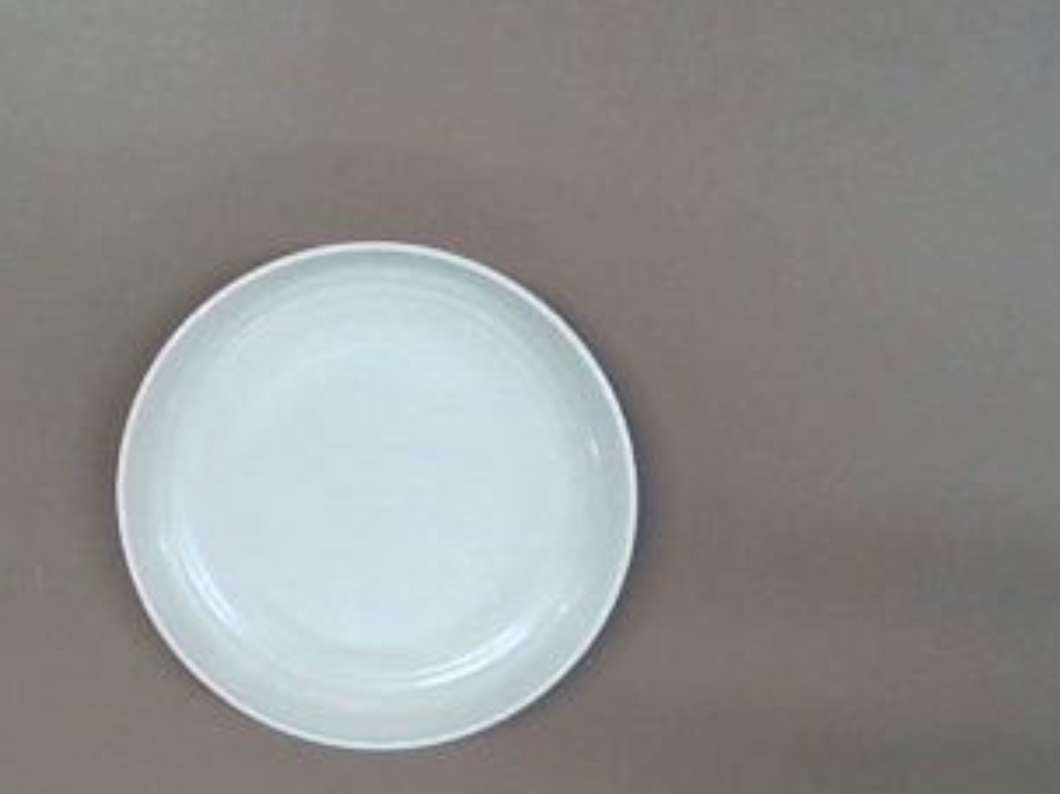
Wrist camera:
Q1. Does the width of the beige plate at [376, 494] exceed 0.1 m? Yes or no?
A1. Yes.

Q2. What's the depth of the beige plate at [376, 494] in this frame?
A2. 54 cm.

